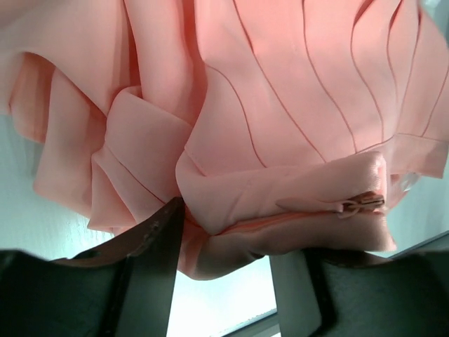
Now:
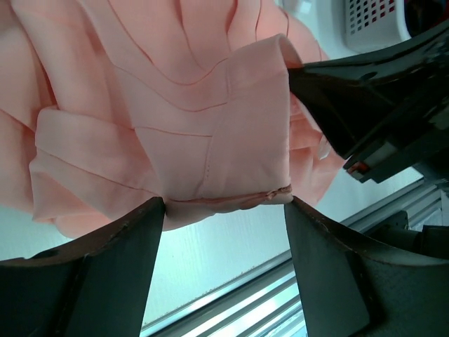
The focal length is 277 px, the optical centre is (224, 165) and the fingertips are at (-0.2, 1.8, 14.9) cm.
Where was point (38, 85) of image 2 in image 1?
[121, 54]
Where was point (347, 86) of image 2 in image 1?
out of view
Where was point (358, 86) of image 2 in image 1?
out of view
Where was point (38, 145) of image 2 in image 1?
[107, 141]
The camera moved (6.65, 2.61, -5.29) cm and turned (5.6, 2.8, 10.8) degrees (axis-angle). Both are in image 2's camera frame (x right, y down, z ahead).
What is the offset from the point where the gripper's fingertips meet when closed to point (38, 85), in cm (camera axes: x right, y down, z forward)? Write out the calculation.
Match in image 1: (121, 54)
Lens distortion: small
Without the rotation = (121, 54) rotated by (-5.6, -2.8, -10.8) degrees = (92, 104)
Disparity in x = 92 - 38 = 54 px
Pixels from centre = 92 - 224 = -132 px
Depth = (focal length · move right - pixels from centre · move ahead) / disparity = (277 · 6.65 - (-132) · (-5.29)) / 54 = (1842.05 - 698.28) / 54 = 1143.77 / 54 = 21.2 cm
Right of the camera = (x - centre x) · depth / focal length = (38 - 224) · 21.2 / 277 = -14.2 cm
Down from the camera = (y - centre y) · depth / focal length = (85 - 165) · 21.2 / 277 = -6.1 cm
From the fingertips = (right, down, depth) - fingertips = (-14.2, -6.1, 21.2) - (-0.2, 1.8, 14.9) = (-14.0, -7.9, 6.3) cm
Is that point where the fingertips would close? no
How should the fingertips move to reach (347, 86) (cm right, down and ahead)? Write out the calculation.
Match in image 1: out of view, so can't triangulate
Estimated depth ≈ 16.0 cm
Right of the camera = (x - centre x) · depth / focal length = (347 - 224) · 16.0 / 277 = 7.1 cm
Down from the camera = (y - centre y) · depth / focal length = (86 - 165) · 16.0 / 277 = -4.6 cm
From the fingertips = (right, down, depth) - fingertips = (7.1, -4.6, 16.0) - (-0.2, 1.8, 14.9) = (7.3, -6.4, 1.1) cm
Is that point where the fingertips would close? no
